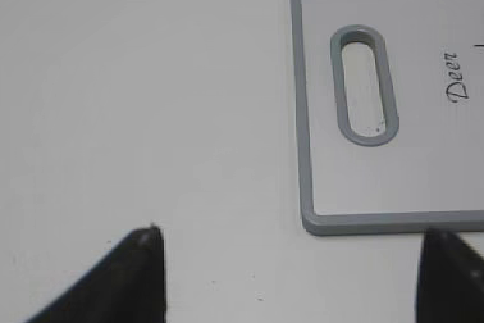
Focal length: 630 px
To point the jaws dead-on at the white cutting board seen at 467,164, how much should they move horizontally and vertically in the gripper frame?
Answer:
right 11.4 centimeters / down 9.8 centimeters
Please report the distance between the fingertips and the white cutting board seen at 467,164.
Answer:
about 29.6 centimeters
